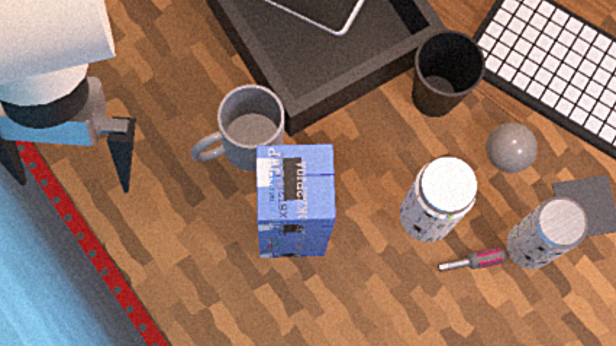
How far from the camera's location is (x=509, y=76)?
3.722 feet

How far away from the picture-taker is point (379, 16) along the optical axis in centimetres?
116.2

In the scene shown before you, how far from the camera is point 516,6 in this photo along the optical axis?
1156 mm

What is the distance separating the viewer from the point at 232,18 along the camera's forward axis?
1078 millimetres

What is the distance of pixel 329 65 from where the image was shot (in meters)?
1.145

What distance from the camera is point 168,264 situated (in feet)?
3.571

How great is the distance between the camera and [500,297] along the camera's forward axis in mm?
1092

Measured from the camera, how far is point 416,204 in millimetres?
994

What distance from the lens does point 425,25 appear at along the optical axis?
1098 millimetres
